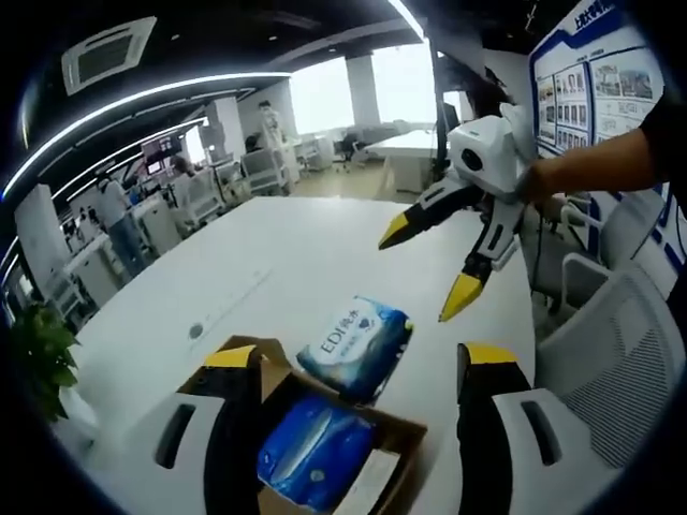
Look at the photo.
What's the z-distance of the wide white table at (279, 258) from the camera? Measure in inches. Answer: 22.5 in
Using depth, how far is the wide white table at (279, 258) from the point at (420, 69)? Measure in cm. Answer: 486.8 cm
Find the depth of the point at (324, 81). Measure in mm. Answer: 4198 mm
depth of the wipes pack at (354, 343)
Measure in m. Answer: 0.262 m
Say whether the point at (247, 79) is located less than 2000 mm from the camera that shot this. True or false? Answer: false
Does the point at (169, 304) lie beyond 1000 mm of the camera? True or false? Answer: false
